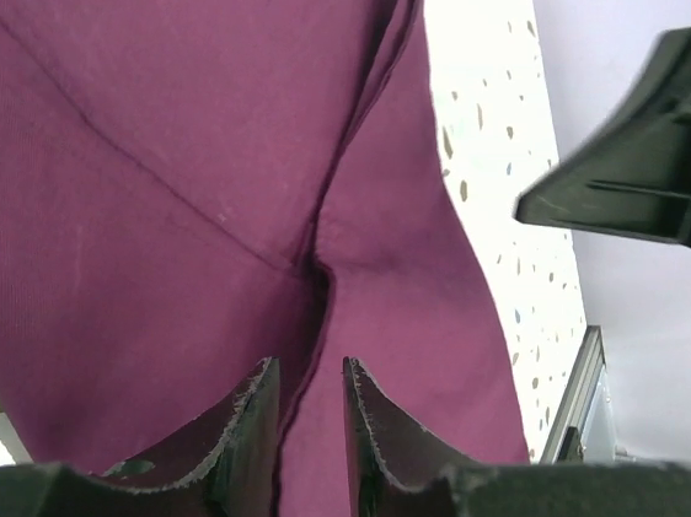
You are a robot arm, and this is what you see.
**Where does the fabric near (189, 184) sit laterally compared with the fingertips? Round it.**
left: 5 cm

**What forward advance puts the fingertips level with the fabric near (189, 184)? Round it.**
9 cm

